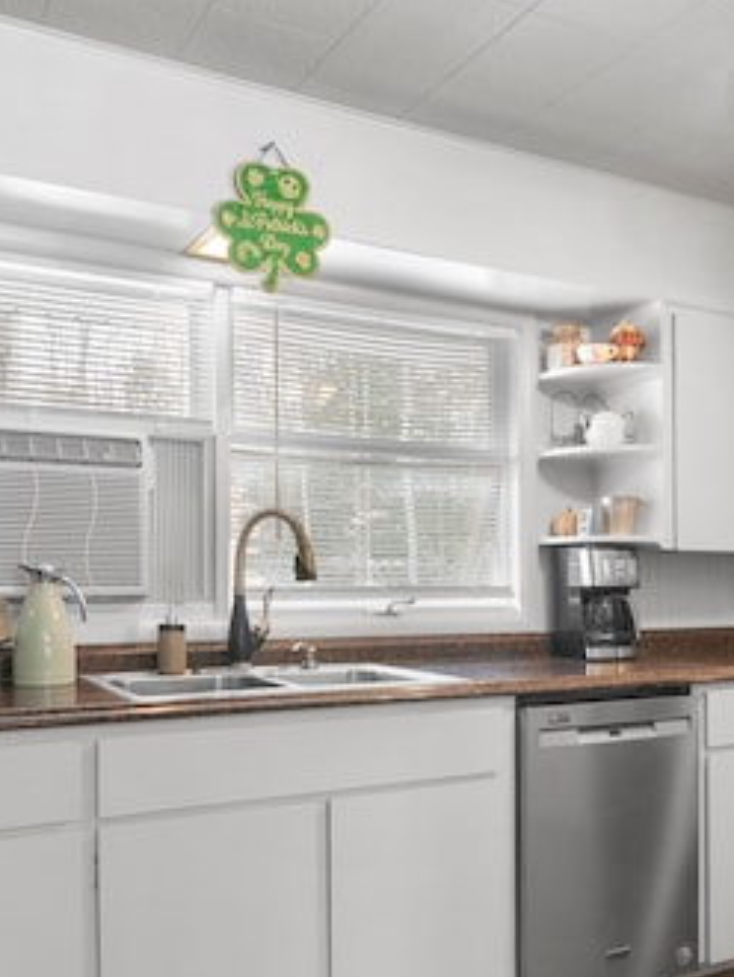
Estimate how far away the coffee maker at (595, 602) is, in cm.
331.1
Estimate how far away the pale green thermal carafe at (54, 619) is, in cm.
245.5
